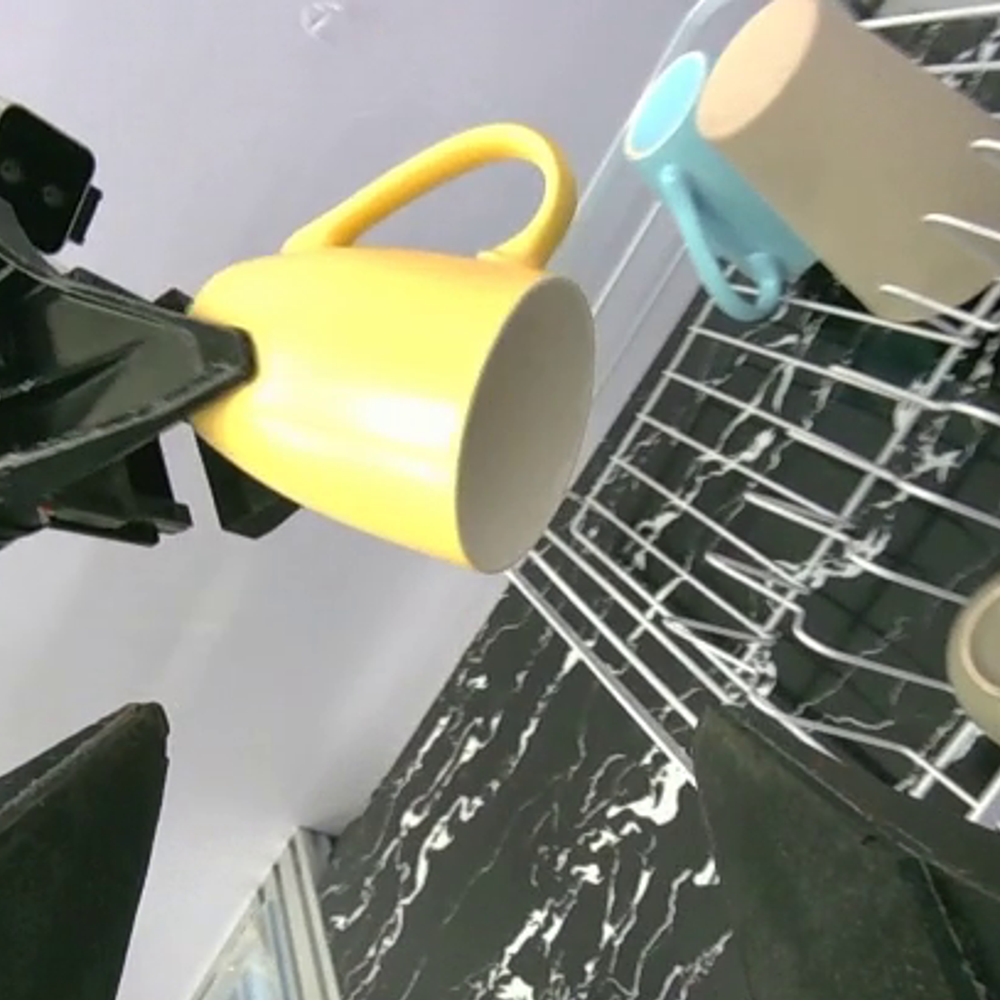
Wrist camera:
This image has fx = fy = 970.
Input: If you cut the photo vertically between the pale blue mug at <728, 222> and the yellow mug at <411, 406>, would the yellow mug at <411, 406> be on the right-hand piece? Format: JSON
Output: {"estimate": "no"}
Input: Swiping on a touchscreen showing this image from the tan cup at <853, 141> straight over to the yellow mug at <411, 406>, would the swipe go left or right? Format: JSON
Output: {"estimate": "left"}
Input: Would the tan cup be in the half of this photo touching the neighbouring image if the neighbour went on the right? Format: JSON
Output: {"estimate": "yes"}
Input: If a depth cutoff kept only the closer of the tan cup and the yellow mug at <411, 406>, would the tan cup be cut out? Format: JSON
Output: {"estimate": "yes"}
